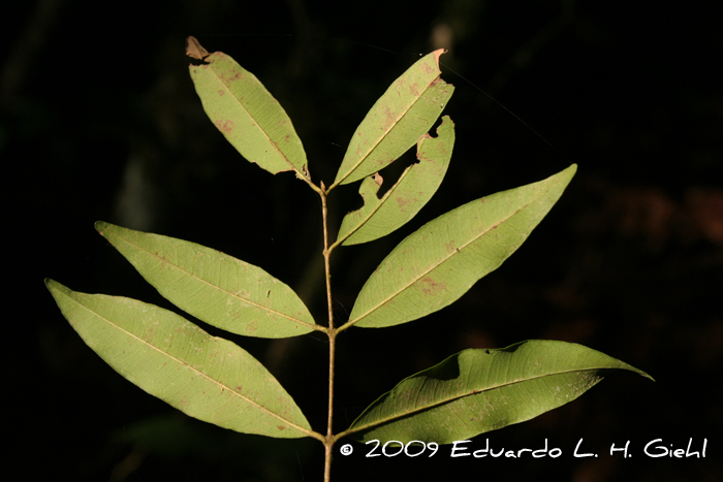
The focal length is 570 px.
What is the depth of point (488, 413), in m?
0.15
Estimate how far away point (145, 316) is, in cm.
15.5
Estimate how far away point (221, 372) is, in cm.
15.3
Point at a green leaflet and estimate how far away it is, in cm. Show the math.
Location: (484, 391)
Edge pixels: (344, 432), (648, 375)
Span in pixels = √((648 - 344)² + (432 - 375)²) = 309 px
True span ≈ 8.0 cm
Distance from the camera = focal length · true span / span in pixels = 570 · 8.0 / 309 = 14.8 cm
